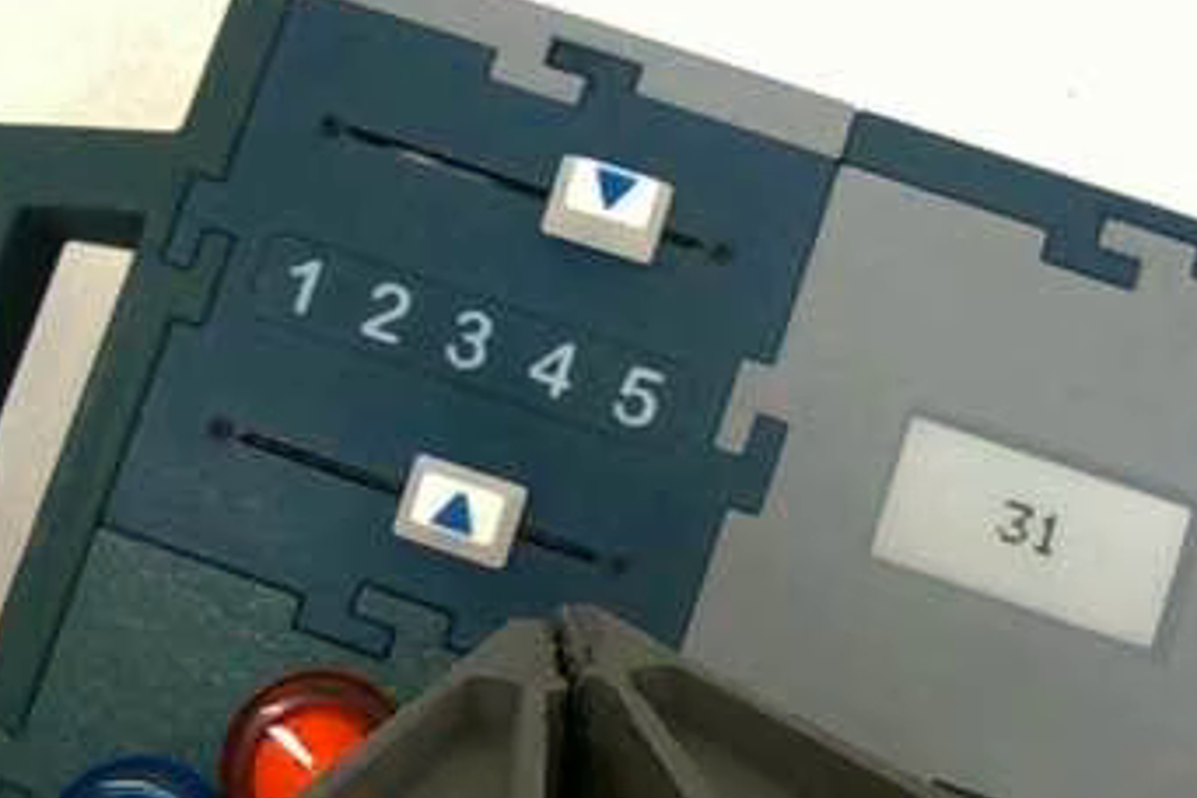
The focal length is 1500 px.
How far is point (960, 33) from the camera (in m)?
0.340
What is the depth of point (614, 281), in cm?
25.1
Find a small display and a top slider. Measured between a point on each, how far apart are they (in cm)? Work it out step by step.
Small display: pixel (1034, 523), depth ≈ 24.5 cm
Top slider: pixel (607, 194), depth ≈ 23.8 cm
Offset in the image plane ≈ 8.9 cm
Depth offset = 24.5 − 23.8 = 0.7 cm
Total distance = √(offset in the image plane² + depth offset²) = √(8.9² + 0.7²) = 8.9 cm
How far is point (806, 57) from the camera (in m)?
0.341
